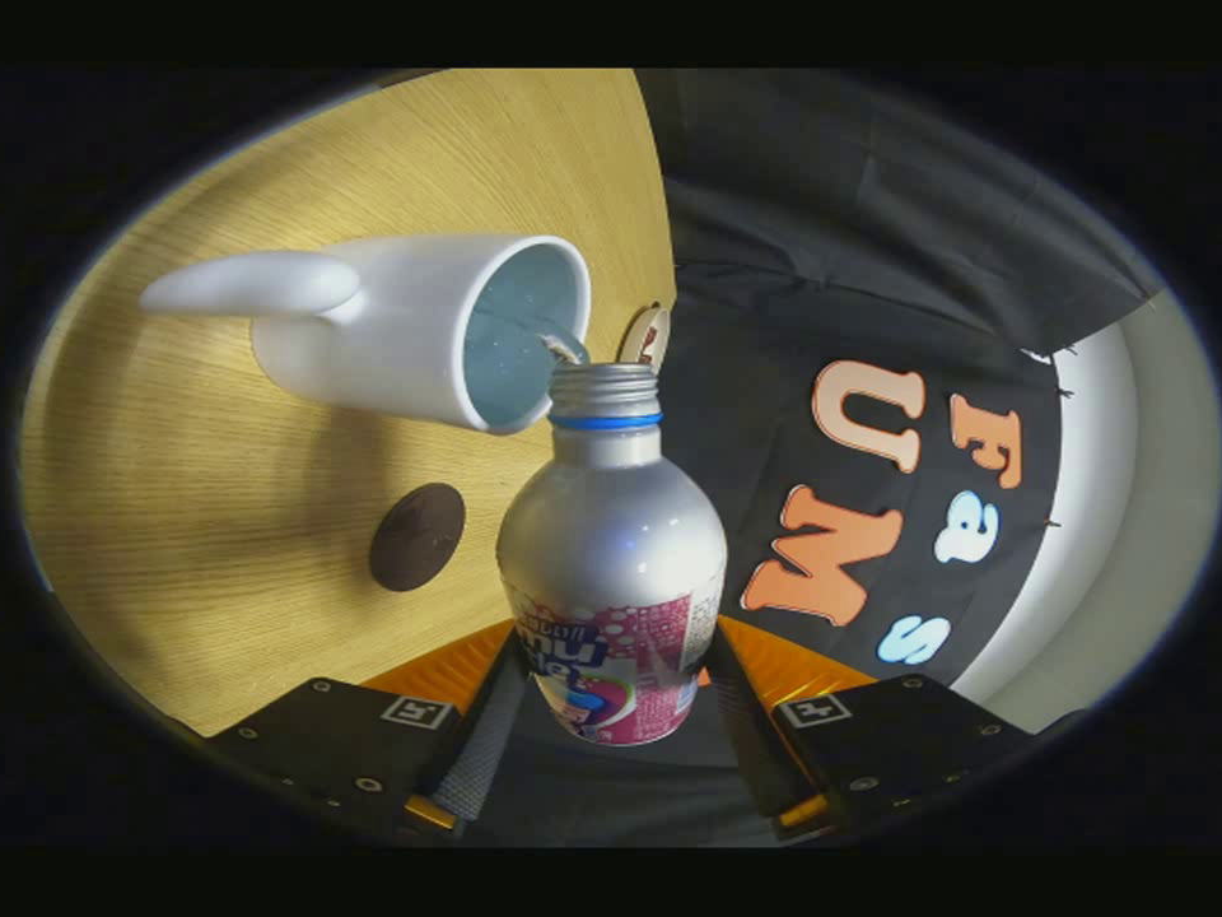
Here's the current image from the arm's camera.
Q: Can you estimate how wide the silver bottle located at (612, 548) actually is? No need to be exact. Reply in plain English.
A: The silver bottle located at (612, 548): about 63 mm.
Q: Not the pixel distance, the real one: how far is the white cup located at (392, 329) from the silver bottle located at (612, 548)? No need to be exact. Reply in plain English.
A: Best guess: 82 mm.
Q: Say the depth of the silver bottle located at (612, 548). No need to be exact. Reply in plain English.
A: Around 95 mm.
